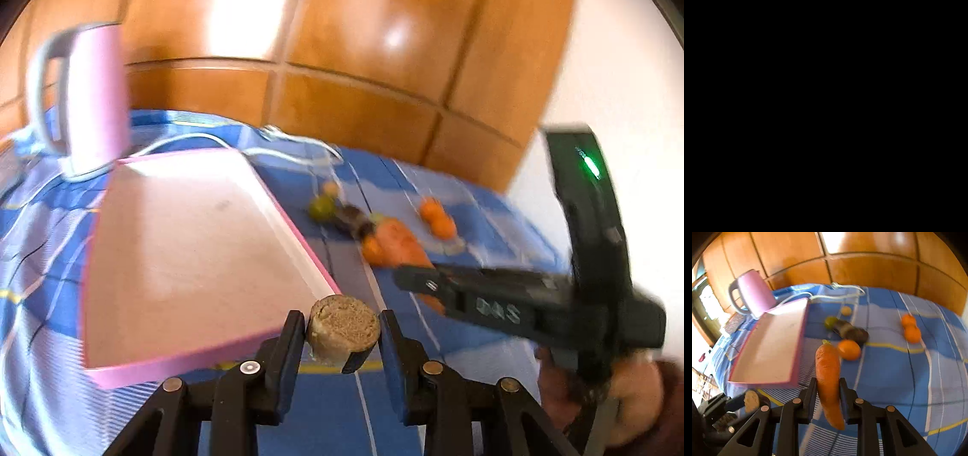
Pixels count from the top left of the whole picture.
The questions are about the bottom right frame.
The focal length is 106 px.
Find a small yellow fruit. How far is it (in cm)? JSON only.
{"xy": [845, 310], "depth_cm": 25.5}
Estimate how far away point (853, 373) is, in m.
0.163
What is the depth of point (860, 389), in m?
0.142
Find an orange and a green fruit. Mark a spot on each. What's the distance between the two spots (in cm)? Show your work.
Orange: at (849, 349), depth ≈ 16.4 cm
Green fruit: at (831, 322), depth ≈ 22.1 cm
Difference in the image plane ≈ 6.6 cm
Depth difference = 22.1 - 16.4 = 5.7 cm
Total distance = √(difference in the image plane² + depth difference²) = √(6.6² + 5.7²) = 8.7 cm
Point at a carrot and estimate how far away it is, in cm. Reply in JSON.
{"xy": [828, 369], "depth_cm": 10.8}
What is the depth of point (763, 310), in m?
0.382
